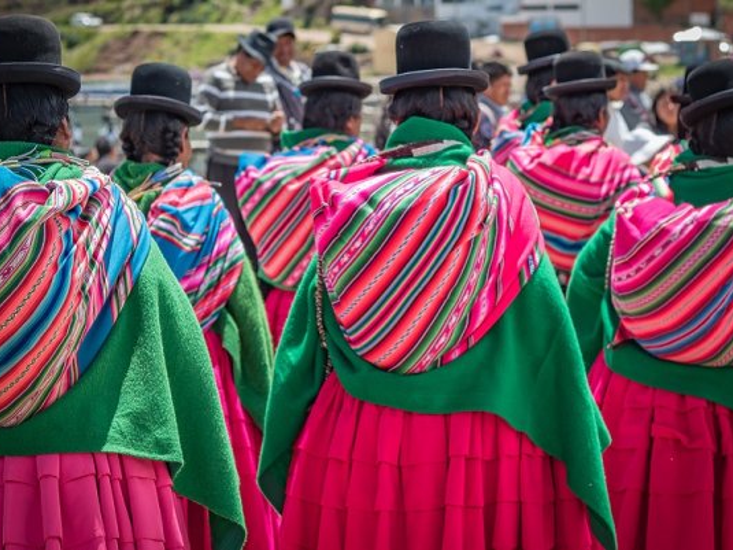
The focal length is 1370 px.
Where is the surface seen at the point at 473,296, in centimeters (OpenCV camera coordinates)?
(30, 6, 386)

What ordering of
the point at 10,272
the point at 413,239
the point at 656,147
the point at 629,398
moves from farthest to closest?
the point at 656,147 → the point at 629,398 → the point at 413,239 → the point at 10,272

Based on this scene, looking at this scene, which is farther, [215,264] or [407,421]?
[215,264]

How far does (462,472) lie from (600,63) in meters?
3.65

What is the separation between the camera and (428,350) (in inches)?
153

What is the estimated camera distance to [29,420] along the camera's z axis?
11.1ft

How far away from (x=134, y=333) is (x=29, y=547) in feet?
1.91

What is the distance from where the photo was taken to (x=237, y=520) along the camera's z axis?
3.69 m

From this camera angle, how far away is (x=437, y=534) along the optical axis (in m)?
3.92

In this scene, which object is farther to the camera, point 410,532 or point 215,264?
point 215,264

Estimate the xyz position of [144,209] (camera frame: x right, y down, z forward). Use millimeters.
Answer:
(-836, -248, 5177)

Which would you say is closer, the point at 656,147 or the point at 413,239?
the point at 413,239

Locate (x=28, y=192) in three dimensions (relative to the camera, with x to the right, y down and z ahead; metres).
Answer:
(-0.81, -0.20, 3.30)

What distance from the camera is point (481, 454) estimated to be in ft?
12.7

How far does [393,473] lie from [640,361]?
4.16ft

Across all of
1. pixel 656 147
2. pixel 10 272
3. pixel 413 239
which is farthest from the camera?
pixel 656 147

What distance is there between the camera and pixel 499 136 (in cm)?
869

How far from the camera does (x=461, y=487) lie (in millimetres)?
3849

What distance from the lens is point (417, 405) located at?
389cm

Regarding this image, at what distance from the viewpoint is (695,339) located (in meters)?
4.62

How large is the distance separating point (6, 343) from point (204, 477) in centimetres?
67

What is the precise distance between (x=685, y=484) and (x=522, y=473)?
1076mm

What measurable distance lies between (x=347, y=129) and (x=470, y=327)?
2.97m
